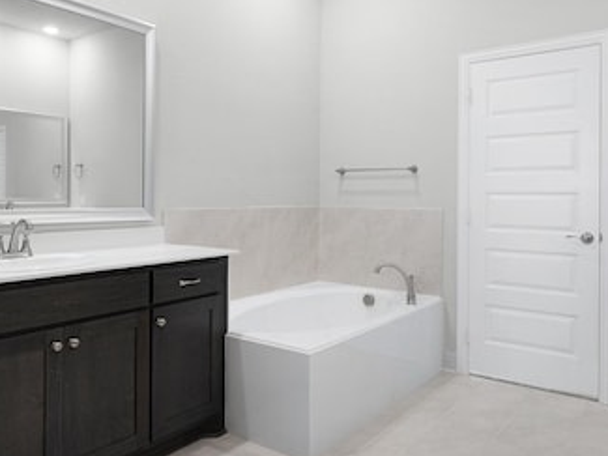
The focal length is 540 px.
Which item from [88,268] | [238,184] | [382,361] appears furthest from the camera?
[238,184]

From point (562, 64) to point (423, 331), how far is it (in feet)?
5.81

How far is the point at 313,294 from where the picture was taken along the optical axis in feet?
11.9

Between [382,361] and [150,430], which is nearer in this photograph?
[150,430]

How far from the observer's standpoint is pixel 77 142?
2581 mm

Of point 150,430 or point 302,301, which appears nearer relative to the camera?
point 150,430

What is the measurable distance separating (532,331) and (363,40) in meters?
2.28

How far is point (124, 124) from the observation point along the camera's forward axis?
9.06 ft

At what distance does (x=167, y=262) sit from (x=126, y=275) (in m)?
0.19

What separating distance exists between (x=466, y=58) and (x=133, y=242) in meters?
2.30

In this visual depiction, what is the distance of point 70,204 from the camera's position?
2549mm

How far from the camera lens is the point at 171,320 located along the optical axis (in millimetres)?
2368

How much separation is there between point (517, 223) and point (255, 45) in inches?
78.9

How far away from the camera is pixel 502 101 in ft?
10.7

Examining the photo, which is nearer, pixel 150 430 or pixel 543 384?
pixel 150 430

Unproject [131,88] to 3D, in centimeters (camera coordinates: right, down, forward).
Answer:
(-88, -72, 279)

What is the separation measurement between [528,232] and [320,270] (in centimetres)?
152

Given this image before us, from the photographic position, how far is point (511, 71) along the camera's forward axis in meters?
3.23

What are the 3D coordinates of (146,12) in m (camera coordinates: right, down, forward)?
(-0.83, -1.14, 2.84)

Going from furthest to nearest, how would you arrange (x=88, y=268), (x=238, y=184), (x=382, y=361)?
1. (x=238, y=184)
2. (x=382, y=361)
3. (x=88, y=268)

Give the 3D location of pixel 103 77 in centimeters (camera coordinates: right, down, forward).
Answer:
(-98, -74, 267)

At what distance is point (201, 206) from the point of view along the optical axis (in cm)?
319

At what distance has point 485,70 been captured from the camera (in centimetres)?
333
